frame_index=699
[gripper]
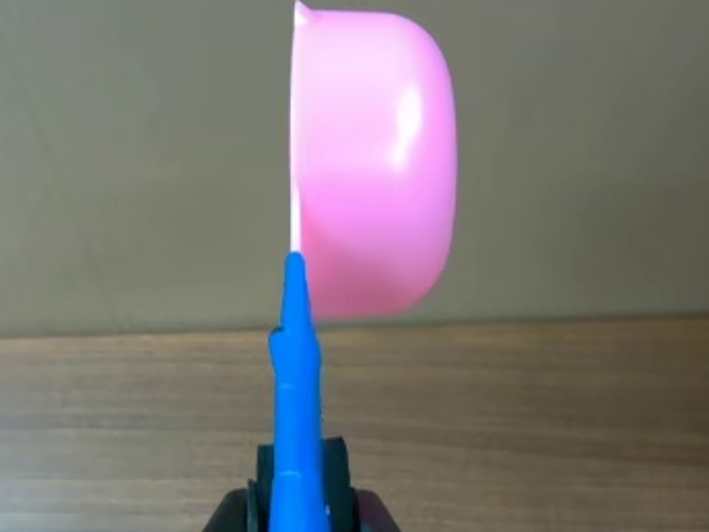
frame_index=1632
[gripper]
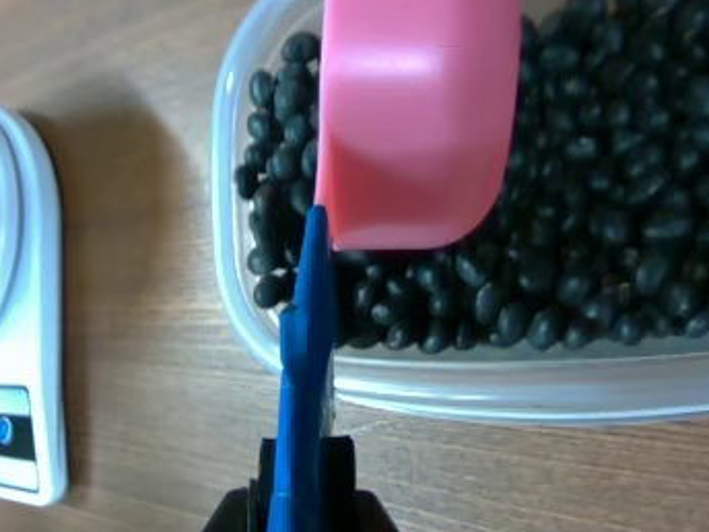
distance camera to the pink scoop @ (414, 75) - 11.9 cm
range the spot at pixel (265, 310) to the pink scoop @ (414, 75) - 8.4 cm
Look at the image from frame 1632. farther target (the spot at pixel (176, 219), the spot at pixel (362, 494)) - The spot at pixel (176, 219)
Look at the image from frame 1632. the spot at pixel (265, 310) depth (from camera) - 18.1 cm
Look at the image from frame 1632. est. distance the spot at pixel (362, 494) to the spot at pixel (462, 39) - 7.8 cm
